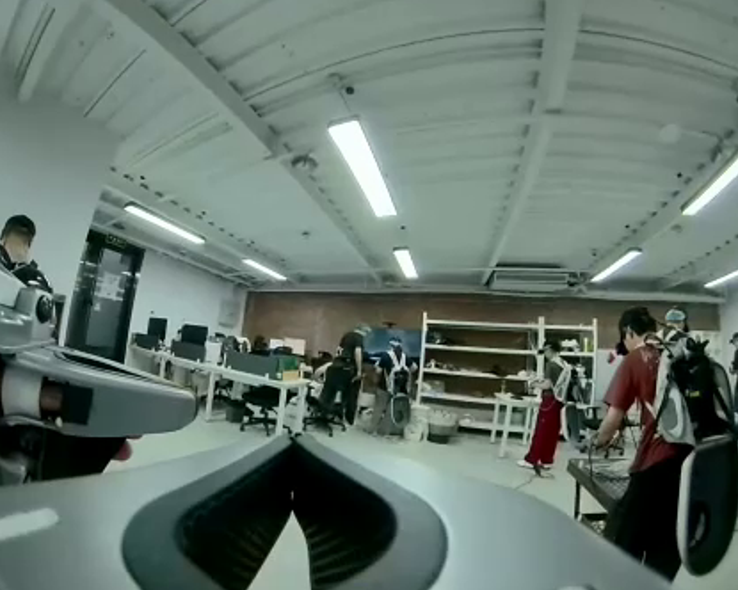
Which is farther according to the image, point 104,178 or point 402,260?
point 402,260

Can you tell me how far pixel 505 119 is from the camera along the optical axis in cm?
185.4

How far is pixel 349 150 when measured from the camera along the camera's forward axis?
1742mm

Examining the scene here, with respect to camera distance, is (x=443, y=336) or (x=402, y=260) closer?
(x=402, y=260)

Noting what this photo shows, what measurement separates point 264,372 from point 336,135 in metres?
2.601

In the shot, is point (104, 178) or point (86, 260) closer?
point (104, 178)

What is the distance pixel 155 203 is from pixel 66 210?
1.611 metres

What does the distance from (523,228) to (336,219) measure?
8.005ft

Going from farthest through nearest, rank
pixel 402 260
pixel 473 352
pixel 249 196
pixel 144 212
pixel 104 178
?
pixel 473 352
pixel 402 260
pixel 249 196
pixel 144 212
pixel 104 178

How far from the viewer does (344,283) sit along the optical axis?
5.816 m

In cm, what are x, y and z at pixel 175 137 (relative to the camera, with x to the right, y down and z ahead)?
(-172.9, -154.9, 189.9)

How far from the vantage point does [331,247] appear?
4.610 m

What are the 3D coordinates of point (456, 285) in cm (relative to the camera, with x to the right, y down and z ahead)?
(174.0, -19.8, 546.6)

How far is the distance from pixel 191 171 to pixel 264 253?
2565 mm

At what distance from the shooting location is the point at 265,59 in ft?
4.499

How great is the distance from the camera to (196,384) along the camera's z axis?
3.781 m

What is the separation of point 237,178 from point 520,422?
5.411 metres

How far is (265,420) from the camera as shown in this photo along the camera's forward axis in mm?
3215

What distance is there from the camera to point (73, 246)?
4.450 ft

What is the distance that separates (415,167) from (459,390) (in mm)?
3872

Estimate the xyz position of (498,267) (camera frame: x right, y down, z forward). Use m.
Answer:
(2.212, -0.467, 4.573)

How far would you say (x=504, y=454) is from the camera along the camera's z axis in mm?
3386

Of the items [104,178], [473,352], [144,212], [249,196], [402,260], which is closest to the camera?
[104,178]
